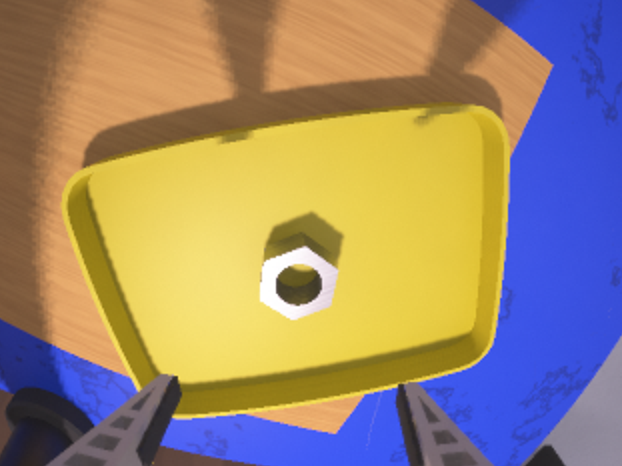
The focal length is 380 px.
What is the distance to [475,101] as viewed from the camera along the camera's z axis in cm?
19.1

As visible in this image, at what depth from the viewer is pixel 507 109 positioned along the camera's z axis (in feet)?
0.636

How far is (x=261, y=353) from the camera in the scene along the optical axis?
235mm

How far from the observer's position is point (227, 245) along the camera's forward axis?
0.205 meters

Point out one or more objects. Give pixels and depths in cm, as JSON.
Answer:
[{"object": "nut", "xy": [299, 295], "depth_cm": 21.0}, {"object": "tray", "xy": [327, 187], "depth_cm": 19.9}]

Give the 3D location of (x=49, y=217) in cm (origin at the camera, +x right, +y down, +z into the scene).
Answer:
(-15.7, -1.0, 19.1)

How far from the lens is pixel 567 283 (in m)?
0.247

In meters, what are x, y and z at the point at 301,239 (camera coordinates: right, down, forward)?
(-0.005, 0.003, 0.198)

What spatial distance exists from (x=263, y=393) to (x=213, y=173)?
14.6 cm

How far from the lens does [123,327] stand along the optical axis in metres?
0.207

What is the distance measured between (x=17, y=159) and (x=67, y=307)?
10.1cm

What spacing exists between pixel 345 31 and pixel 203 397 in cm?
24.2

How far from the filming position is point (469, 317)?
0.242m

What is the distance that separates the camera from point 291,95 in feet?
0.599
